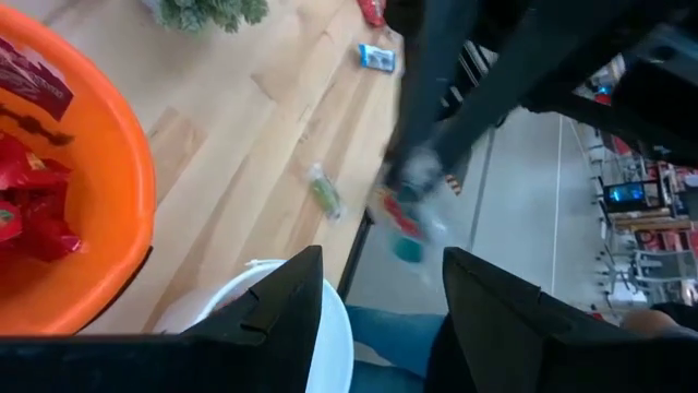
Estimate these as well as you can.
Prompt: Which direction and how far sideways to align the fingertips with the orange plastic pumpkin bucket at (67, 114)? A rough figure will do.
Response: left: 0.17 m

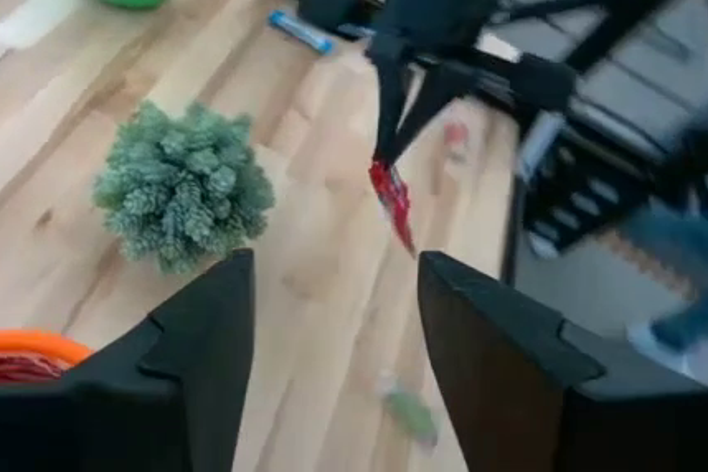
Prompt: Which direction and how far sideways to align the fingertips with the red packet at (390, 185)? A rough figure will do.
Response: right: 0.06 m

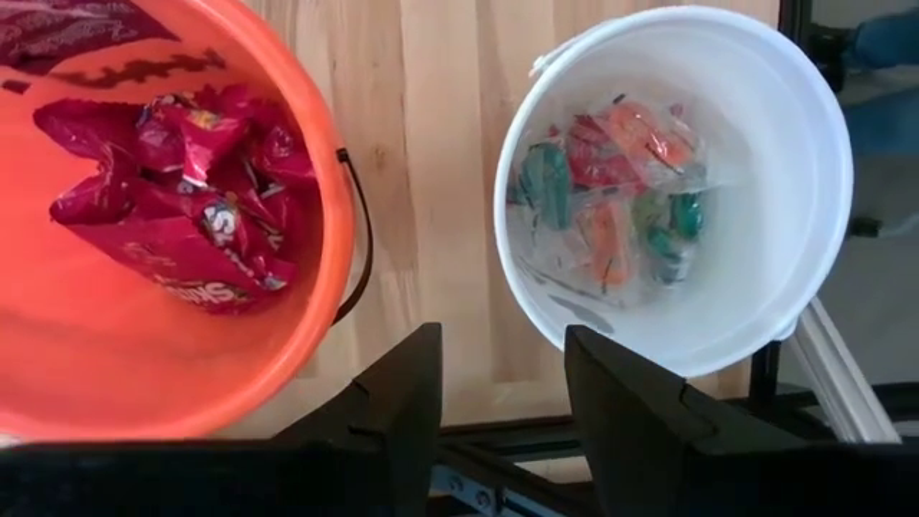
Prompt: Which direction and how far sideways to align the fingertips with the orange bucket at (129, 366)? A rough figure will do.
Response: left: 0.15 m

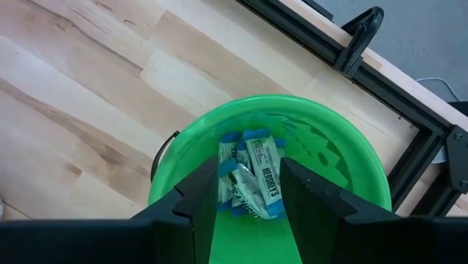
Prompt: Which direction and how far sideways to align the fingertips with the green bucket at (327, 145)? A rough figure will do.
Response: right: 0.07 m

